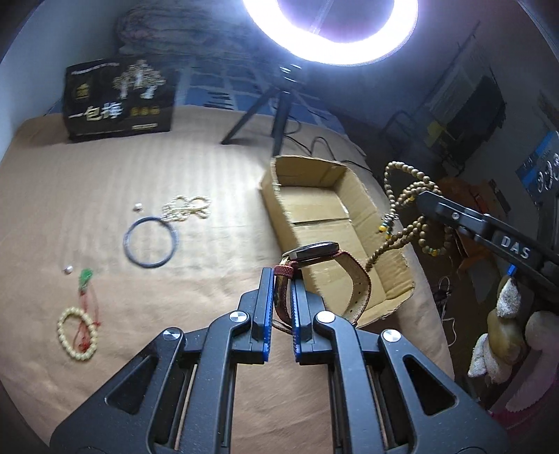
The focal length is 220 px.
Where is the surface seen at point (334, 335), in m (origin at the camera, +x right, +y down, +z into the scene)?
(0.020, 0.041, 0.068)

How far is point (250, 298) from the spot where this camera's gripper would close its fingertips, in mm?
39

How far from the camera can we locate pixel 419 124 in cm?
153.2

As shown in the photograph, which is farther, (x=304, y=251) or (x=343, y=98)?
(x=343, y=98)

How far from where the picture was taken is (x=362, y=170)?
53.4cm

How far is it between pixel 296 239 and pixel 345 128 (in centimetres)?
160.1

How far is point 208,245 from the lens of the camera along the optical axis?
265 mm

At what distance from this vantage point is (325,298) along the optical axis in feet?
0.892

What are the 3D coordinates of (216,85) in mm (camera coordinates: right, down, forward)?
(-207, -437, 577)

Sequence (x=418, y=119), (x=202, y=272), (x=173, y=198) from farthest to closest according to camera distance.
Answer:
(x=418, y=119), (x=173, y=198), (x=202, y=272)

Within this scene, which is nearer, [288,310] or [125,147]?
[288,310]

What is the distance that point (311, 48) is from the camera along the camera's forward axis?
0.246 metres

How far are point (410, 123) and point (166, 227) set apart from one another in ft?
6.500

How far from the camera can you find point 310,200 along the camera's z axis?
0.373 metres

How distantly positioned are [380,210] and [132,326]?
0.509 m

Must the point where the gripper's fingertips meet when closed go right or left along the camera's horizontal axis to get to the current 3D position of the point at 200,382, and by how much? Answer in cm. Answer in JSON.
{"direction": "left", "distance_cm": 2.2}

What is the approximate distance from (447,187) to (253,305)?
176.8 cm

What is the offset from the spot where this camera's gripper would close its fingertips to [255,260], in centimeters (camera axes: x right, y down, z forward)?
(-3.2, 1.8, 14.8)

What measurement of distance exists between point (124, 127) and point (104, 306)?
12.24 inches

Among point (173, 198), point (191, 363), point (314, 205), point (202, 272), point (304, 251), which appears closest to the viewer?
point (191, 363)

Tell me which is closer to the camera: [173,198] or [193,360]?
[193,360]

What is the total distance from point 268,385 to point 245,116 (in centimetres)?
41.6

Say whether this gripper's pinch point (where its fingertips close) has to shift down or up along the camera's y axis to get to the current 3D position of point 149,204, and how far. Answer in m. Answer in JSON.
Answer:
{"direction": "up", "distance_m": 0.058}

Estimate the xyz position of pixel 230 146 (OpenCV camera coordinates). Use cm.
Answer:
(-9.6, -14.5, 39.6)

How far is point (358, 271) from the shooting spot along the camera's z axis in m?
0.121

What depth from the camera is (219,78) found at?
0.620 metres

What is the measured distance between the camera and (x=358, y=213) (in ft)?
1.222
